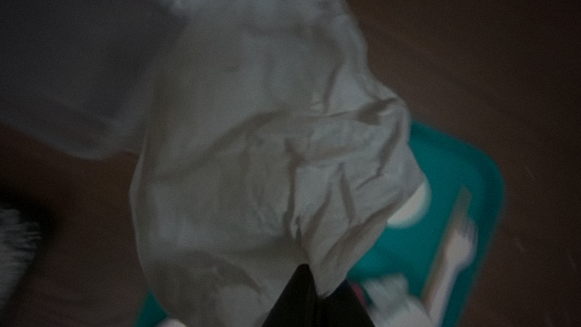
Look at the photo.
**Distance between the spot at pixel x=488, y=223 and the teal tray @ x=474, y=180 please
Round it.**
They're about 5 centimeters apart.

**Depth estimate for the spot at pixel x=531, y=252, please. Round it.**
The camera is 40 centimeters from the spot at pixel x=531, y=252.

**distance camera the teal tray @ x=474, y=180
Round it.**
About 39 centimeters from the camera.

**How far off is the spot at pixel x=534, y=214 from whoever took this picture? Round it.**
It's about 40 centimeters away.

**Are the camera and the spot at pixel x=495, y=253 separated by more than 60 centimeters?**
No

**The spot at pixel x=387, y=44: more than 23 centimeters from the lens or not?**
Yes

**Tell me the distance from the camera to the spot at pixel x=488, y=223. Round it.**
Somewhere near 38 centimeters.

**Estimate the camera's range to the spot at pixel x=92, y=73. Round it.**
I'd say 36 centimeters.

